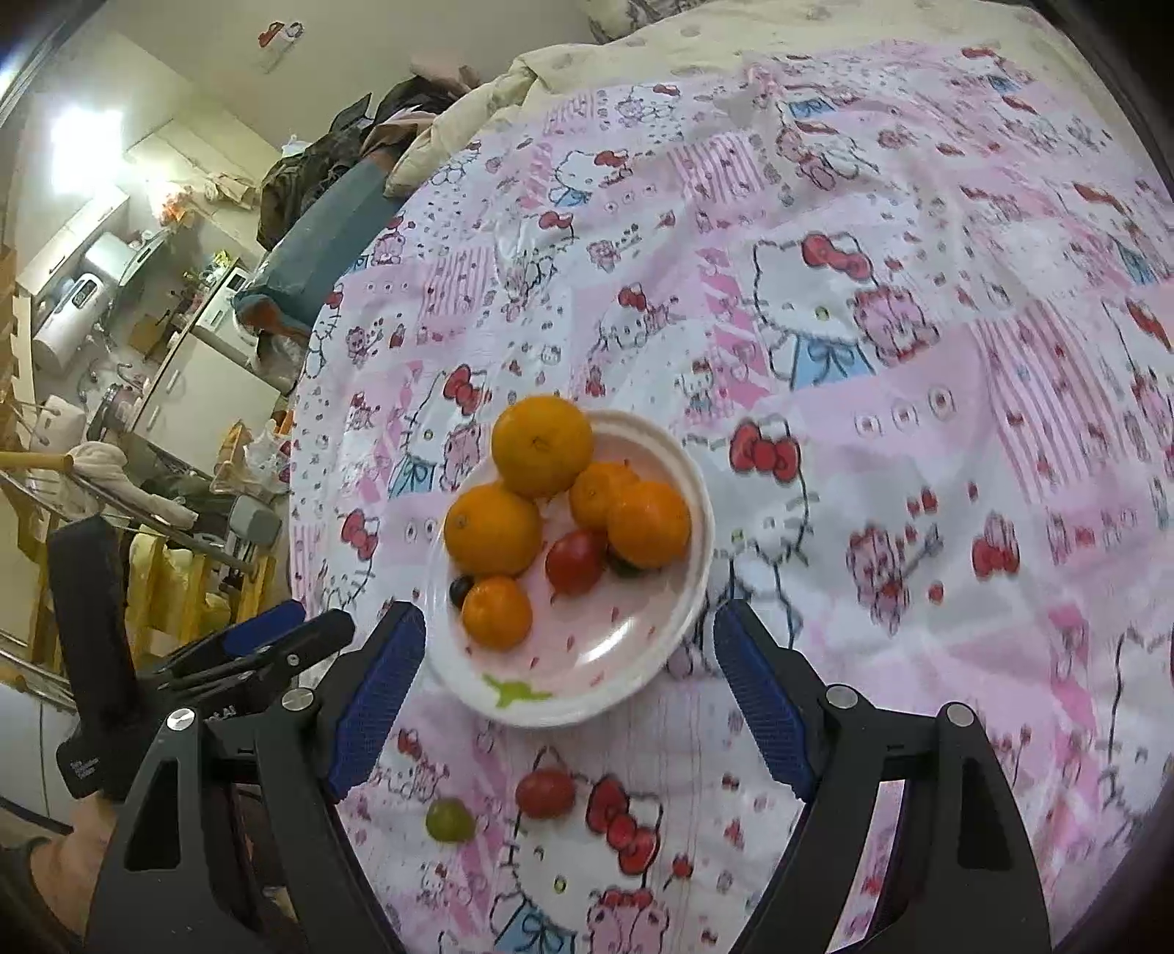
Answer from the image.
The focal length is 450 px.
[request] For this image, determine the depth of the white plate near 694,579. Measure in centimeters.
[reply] Estimated at 21 cm.
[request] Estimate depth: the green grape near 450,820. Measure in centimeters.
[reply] 21 cm from the camera.
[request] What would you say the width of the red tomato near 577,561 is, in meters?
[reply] Around 0.03 m, I'd say.
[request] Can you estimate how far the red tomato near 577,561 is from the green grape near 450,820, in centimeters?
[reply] About 18 cm, straight-line.
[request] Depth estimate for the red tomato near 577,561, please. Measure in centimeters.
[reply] The camera is 25 cm from the red tomato near 577,561.
